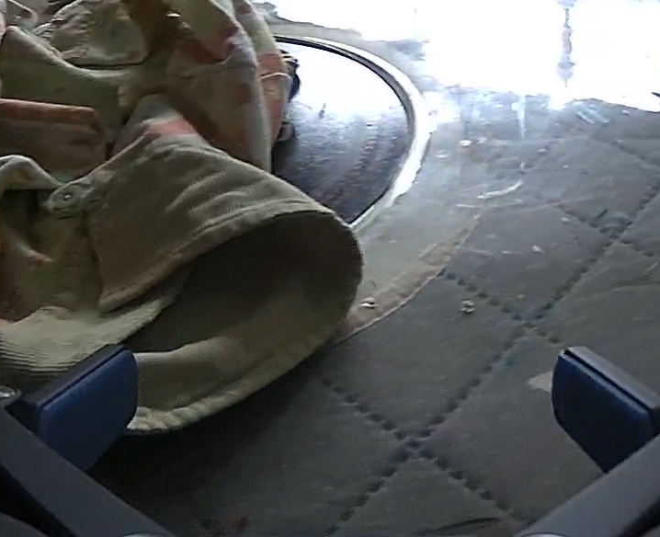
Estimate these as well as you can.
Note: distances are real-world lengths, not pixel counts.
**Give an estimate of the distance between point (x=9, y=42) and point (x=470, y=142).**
Roughly 25.8 cm in a straight line.

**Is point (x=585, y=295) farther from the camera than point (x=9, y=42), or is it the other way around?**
That's point (x=9, y=42).

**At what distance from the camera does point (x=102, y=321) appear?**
Maybe 22.1 cm.

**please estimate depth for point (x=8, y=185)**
About 24.7 cm from the camera.

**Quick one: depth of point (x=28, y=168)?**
The depth is 25.1 cm.

